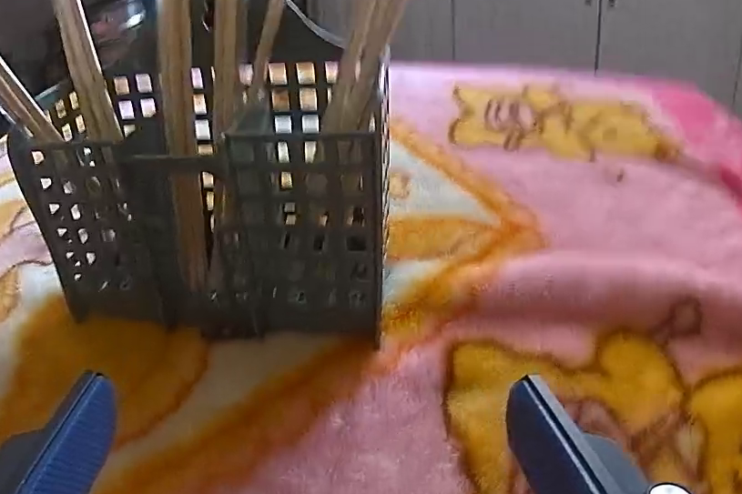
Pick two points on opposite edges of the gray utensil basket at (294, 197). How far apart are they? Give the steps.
Physical size ≈ 14.8 cm
Opposite edges: (193, 325), (201, 36)
Apparent size = sqrt((201 - 193)^2 + (325 - 36)^2) = 289 px
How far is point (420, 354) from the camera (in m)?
0.250
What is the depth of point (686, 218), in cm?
31.8
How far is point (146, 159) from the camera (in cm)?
22.7
